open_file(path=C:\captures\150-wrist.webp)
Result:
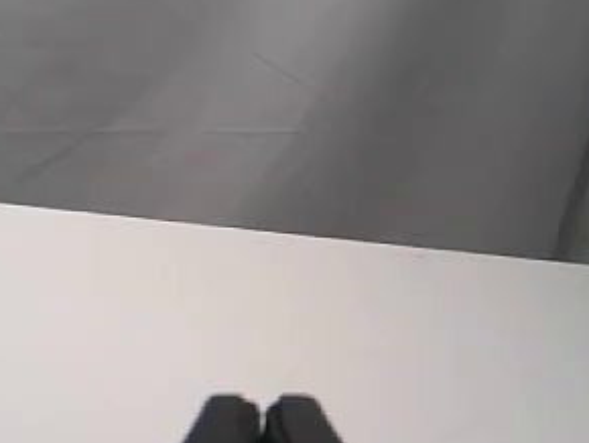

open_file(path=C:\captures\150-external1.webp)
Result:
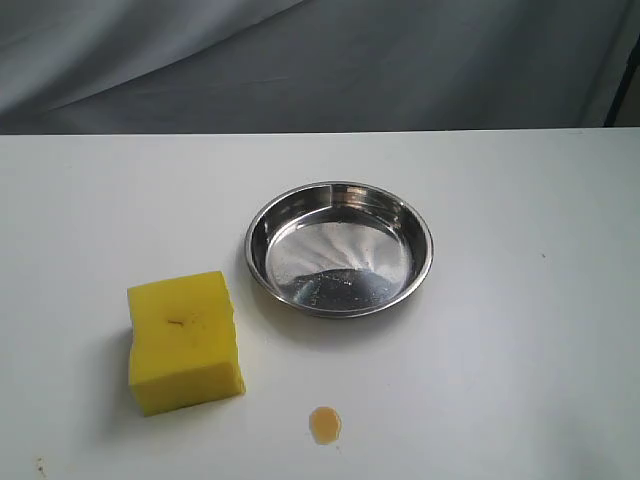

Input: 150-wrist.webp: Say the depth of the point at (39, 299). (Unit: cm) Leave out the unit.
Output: 58.8
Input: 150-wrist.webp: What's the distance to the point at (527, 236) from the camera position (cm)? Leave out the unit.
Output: 124.0
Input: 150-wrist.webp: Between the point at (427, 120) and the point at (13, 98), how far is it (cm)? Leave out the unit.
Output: 49.0
